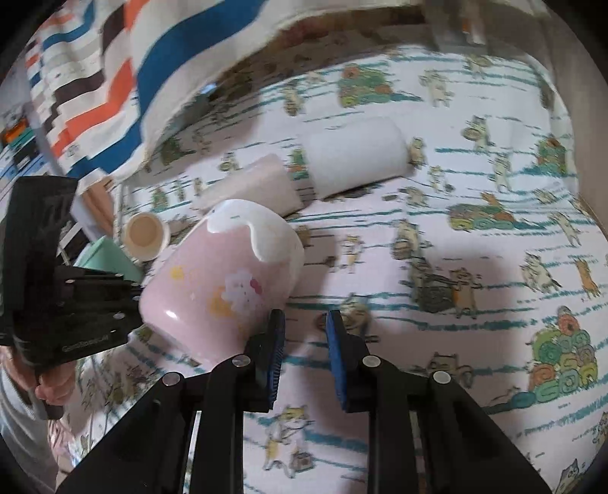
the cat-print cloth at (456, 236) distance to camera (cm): 16.8
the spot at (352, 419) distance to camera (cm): 10.1
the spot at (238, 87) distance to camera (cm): 38.9
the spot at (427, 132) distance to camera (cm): 23.9
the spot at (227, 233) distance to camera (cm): 12.6
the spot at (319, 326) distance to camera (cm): 15.2
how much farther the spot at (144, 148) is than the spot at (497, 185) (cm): 10.2
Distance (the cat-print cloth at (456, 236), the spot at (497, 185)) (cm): 14.7
